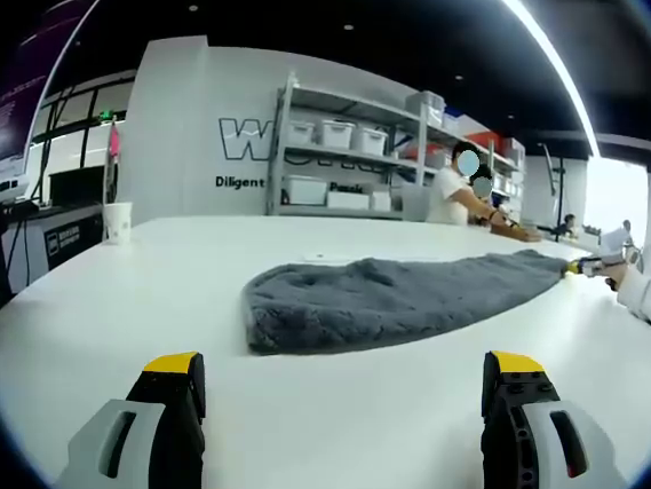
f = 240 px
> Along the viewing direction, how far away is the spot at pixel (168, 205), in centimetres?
217.6 cm
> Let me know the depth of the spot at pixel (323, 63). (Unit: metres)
2.410 m
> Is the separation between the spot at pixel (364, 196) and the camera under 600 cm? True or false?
true
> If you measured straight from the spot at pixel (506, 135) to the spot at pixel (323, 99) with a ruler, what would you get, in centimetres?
438.4 cm
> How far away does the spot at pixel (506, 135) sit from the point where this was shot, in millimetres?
3800 mm
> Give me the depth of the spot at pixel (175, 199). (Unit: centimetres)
219.8 cm
